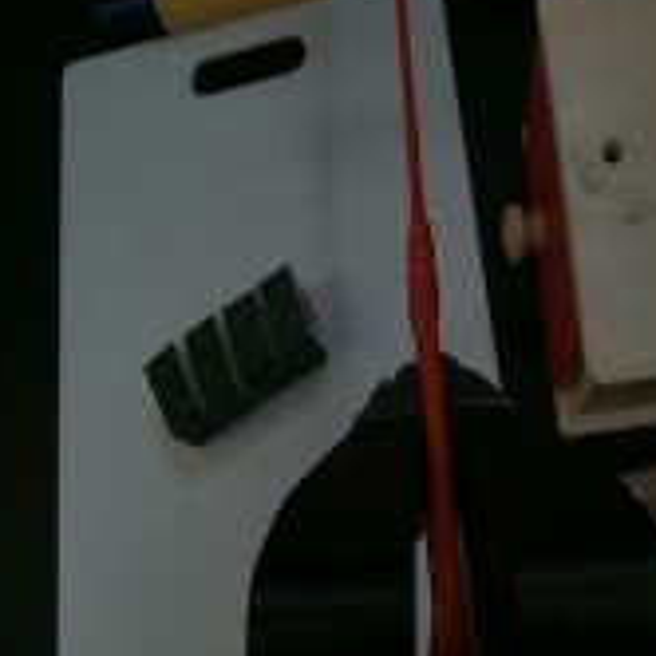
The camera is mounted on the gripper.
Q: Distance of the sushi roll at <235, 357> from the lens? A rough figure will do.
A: 353 mm
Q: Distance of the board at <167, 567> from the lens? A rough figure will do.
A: 373 mm
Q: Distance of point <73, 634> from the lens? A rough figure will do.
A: 378 mm
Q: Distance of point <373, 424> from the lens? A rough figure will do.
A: 107 mm
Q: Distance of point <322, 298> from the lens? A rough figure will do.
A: 385 mm
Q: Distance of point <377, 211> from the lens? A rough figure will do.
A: 389 mm
